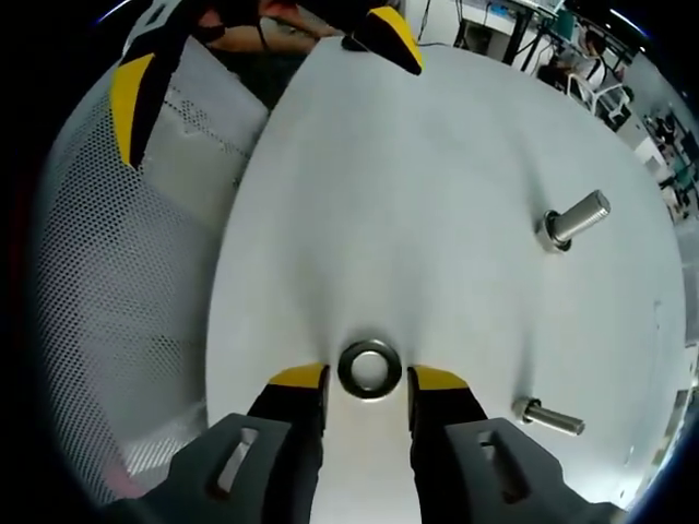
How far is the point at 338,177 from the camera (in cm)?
15.9

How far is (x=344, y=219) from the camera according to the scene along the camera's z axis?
15.0 cm

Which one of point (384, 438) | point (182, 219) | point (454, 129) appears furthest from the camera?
point (454, 129)

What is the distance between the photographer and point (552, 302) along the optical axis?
5.07 inches

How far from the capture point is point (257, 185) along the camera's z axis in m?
0.161

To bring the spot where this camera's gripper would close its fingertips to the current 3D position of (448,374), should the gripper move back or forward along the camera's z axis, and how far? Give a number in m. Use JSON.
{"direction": "back", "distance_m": 0.039}

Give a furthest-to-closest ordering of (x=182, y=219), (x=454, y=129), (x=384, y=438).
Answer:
(x=454, y=129) > (x=182, y=219) > (x=384, y=438)

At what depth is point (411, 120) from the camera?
0.176 metres

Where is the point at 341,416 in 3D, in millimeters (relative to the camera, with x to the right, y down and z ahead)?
(-10, 89, 116)

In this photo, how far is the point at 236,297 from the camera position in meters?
0.138

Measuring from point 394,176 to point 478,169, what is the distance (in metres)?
0.074

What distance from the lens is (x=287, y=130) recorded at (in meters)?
0.177

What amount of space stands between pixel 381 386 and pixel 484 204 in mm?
145

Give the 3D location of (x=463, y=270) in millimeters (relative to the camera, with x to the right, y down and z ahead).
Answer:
(68, 2, 138)

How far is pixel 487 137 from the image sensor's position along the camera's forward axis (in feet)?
0.564

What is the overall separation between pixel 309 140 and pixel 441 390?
19.6 centimetres

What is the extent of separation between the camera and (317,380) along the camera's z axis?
0.086 m

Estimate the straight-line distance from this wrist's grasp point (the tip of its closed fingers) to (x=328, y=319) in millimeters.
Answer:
38

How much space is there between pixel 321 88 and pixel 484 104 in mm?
186

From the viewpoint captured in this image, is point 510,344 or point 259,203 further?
point 259,203

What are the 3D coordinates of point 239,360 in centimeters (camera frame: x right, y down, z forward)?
(-7.6, 6.1, 12.7)

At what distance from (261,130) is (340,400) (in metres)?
0.237

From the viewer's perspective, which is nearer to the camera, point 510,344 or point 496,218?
point 510,344

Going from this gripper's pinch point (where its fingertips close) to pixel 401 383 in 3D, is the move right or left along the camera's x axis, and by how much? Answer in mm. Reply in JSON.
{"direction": "right", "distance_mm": 21}

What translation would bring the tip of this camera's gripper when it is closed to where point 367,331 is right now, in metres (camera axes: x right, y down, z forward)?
(0.002, -0.024, 0.005)

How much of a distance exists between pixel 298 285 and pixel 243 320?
0.045 meters

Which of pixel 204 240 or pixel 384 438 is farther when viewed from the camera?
pixel 204 240
